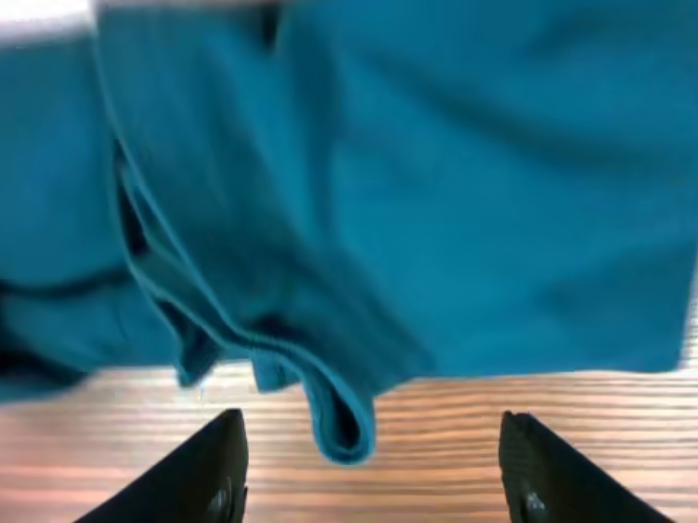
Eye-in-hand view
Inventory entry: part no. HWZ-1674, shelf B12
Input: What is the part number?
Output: The part number is HWZ-1674.
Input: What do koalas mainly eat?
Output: Koalas mainly eat eucalyptus leaves.
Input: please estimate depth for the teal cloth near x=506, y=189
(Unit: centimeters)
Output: I'd estimate 16.4 centimetres.
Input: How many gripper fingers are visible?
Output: Two gripper fingers are visible.
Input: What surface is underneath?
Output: Striped wood-grain surface
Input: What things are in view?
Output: A piece of fabric and a black gripper over a wooden surface.
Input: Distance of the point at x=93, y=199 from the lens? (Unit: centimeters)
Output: Looks like 18.4 centimetres.
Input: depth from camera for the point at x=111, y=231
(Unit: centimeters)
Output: 19.0 centimetres, roughly.
